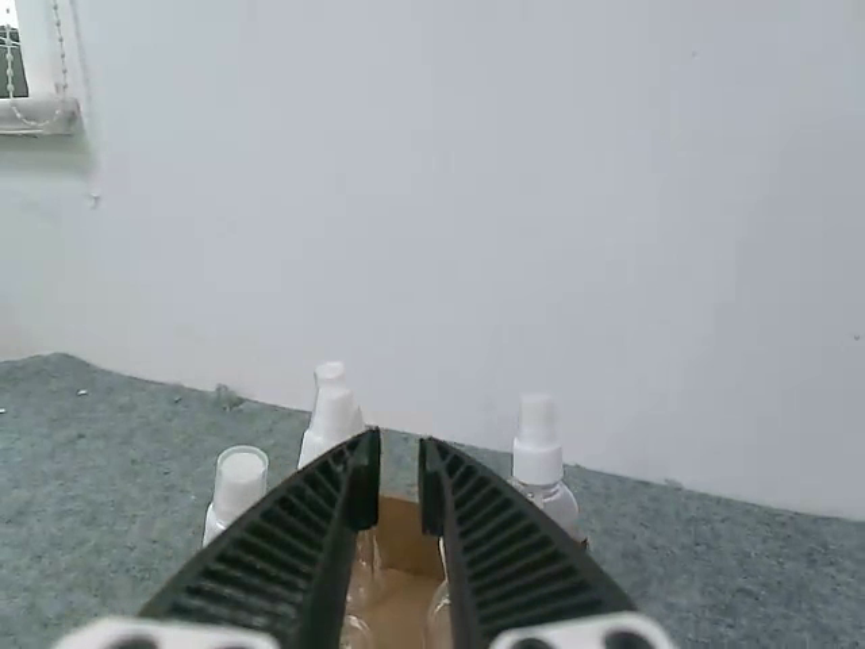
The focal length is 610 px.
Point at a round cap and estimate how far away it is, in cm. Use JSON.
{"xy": [538, 465], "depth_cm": 28.7}
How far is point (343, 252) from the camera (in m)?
0.51
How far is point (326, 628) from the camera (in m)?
0.09
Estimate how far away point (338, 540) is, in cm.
9.9
